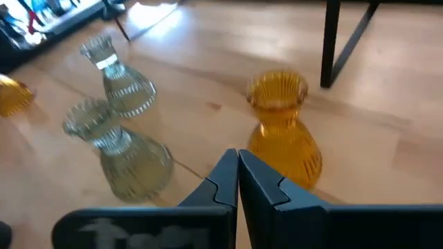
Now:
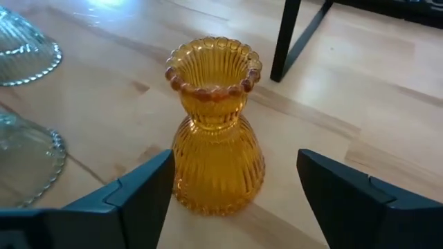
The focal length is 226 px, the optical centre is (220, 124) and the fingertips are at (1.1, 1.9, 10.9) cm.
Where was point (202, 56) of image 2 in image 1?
[267, 84]
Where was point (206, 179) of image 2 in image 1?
[276, 169]
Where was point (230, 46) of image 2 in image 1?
[285, 74]
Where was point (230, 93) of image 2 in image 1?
[289, 106]
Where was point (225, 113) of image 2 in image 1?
[286, 120]
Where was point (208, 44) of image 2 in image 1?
[270, 76]
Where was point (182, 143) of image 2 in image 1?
[257, 143]
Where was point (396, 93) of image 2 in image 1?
out of view
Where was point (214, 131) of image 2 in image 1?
[279, 134]
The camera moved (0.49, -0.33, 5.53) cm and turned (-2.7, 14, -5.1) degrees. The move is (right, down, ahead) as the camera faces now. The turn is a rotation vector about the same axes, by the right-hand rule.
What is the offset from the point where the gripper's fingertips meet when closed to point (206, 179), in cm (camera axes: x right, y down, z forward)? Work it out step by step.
In image 1: (276, 169)
Lens distortion: small
With the camera's turn undone = (276, 169) rotated by (2.7, -14, 5.1) degrees = (216, 159)
Parallax in y = 159 - 179 = -20 px
Pixels from centre = 159 - 124 = 35 px
Depth = (focal length * move down - pixels from centre * move ahead) / parallax = (226 * (-0.33) - 35 * 5.53) / (-20) = (-74.58 - 193.55) / (-20) = -268.13 / (-20) = 13.4 cm
Right of the camera = (x - centre x) * depth / focal length = (206 - 220) * 13.4 / 226 = -0.8 cm
Down from the camera = (y - centre y) * depth / focal length = (179 - 124) * 13.4 / 226 = 3.3 cm
From the fingertips = (right, down, depth) - fingertips = (-0.8, 3.3, 13.4) - (1.1, 1.9, 10.9) = (-1.9, 1.4, 2.5) cm
Would the fingertips close on that exact spot? no
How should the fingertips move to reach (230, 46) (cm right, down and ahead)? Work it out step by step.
In image 1: (285, 74)
Lens distortion: small
With the camera's turn undone = (285, 74) rotated by (2.7, -14, 5.1) degrees = (233, 68)
Parallax in y = 68 - 46 = 22 px
Pixels from centre = 68 - 124 = -56 px
Depth = (focal length * move down - pixels from centre * move ahead) / parallax = (226 * (-0.33) - (-56) * 5.53) / 22 = (-74.58 - (-309.68)) / 22 = 235.1 / 22 = 10.7 cm
Right of the camera = (x - centre x) * depth / focal length = (230 - 220) * 10.7 / 226 = 0.5 cm
Down from the camera = (y - centre y) * depth / focal length = (46 - 124) * 10.7 / 226 = -3.7 cm
From the fingertips = (right, down, depth) - fingertips = (0.5, -3.7, 10.7) - (1.1, 1.9, 10.9) = (-0.6, -5.6, -0.2) cm
Would the fingertips close on that exact spot? no
